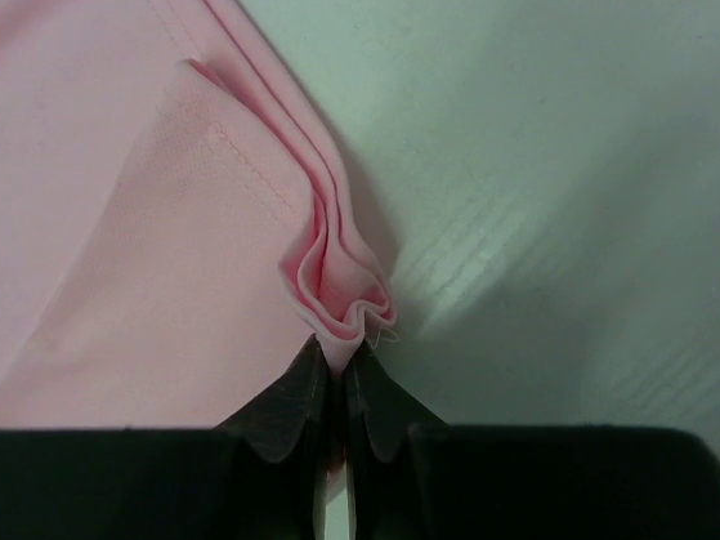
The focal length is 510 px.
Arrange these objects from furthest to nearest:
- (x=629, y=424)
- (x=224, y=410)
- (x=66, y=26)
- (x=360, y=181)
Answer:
1. (x=66, y=26)
2. (x=224, y=410)
3. (x=360, y=181)
4. (x=629, y=424)

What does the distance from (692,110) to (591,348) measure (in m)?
0.059

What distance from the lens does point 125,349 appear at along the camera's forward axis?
18.8 centimetres

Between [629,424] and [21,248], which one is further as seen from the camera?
[21,248]

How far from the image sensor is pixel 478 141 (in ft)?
0.444

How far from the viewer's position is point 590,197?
125mm

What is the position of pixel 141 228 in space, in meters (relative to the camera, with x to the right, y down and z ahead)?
(-0.081, -0.015, 0.183)

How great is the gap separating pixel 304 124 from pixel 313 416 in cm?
9.7

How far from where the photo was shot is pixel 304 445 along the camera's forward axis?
76 mm

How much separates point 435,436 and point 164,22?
192 millimetres

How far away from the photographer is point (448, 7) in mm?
138

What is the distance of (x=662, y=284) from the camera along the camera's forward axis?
0.393ft

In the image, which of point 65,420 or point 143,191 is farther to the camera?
point 65,420

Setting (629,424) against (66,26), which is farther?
(66,26)

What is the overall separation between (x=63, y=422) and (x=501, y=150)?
0.653ft

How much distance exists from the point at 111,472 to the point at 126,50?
19.6 centimetres

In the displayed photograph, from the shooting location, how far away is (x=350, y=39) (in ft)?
0.489

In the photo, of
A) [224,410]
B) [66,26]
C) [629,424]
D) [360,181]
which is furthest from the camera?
[66,26]

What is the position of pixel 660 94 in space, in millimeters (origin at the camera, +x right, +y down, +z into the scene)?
(69, -40, 119)

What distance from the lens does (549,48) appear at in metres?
0.128

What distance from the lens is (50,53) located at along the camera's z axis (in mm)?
203

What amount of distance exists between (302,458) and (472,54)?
112 millimetres

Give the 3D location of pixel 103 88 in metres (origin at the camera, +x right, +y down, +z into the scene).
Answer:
(-0.099, -0.070, 0.192)
